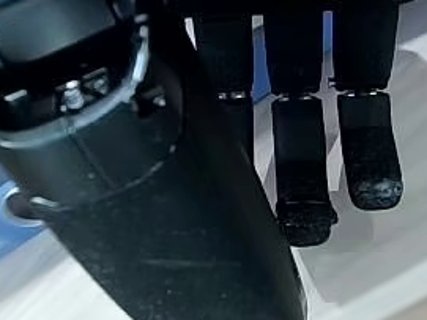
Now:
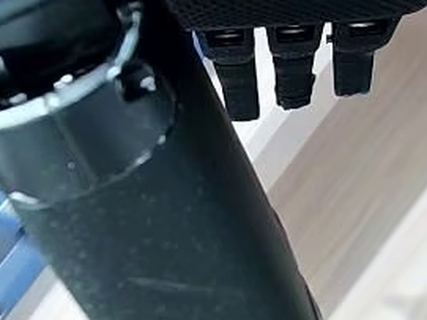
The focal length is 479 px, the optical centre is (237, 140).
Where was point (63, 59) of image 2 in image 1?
on the gripper
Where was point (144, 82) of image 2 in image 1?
moved
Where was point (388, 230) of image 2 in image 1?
out of view
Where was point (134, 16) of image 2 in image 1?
on the gripper
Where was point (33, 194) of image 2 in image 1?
on the gripper
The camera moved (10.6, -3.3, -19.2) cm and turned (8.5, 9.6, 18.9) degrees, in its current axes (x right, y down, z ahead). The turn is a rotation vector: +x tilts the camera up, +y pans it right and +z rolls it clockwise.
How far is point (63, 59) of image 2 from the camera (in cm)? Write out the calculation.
In image 1: it moves with the camera, so can't triangulate
Estimated depth ~ 6.3 cm
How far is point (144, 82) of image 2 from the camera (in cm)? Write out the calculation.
In image 1: it moved, so can't triangulate
Estimated depth ~ 6.1 cm
